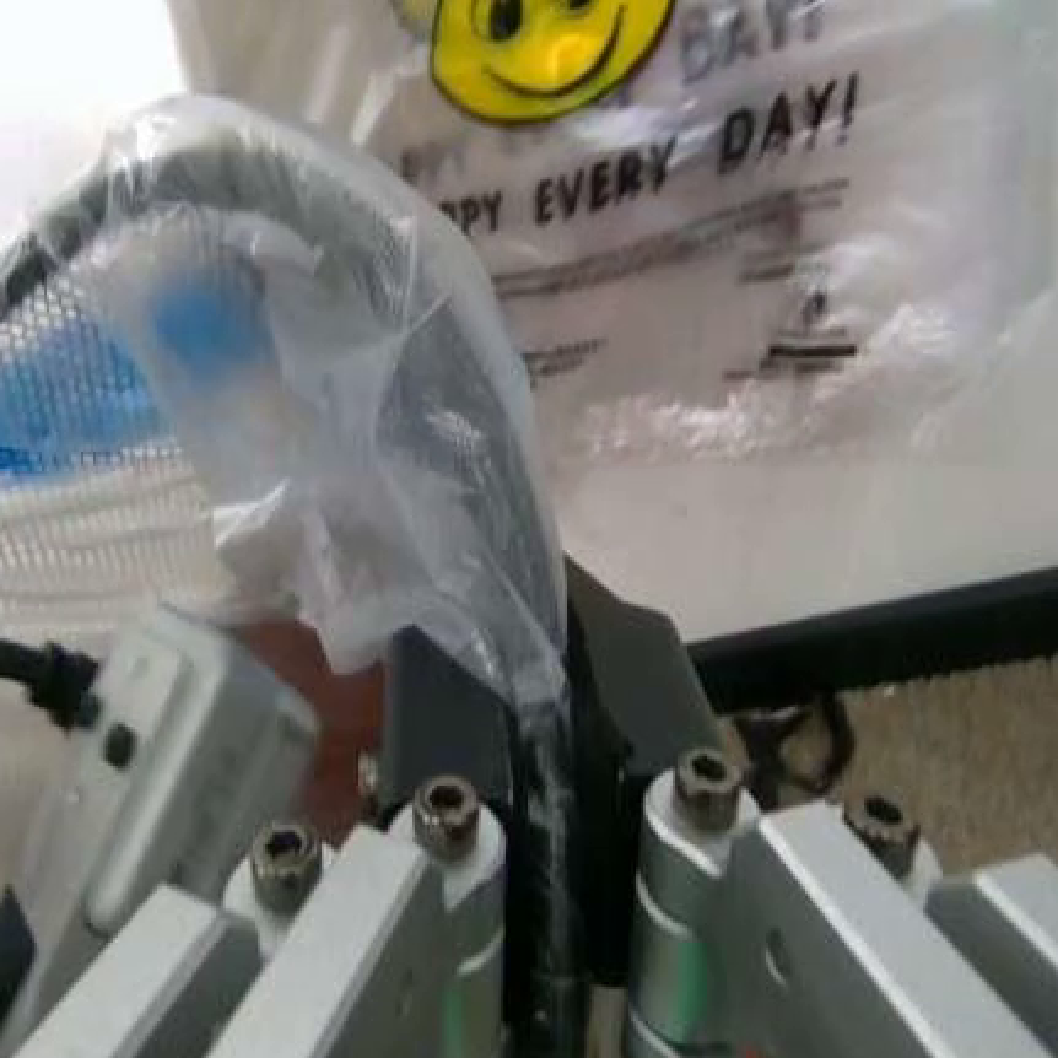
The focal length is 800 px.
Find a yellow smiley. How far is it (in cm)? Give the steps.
Location: (511, 60)
Edge pixels: (433, 61), (641, 61)
Size in the image = 641 - 433 = 208 px
Real size ≈ 9.0 cm
Distance from the camera = focal length * real size / size in the image = 800 * 9.0 / 208 = 34.6 cm
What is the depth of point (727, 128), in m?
0.314
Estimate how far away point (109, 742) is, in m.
0.140
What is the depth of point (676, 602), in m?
0.505
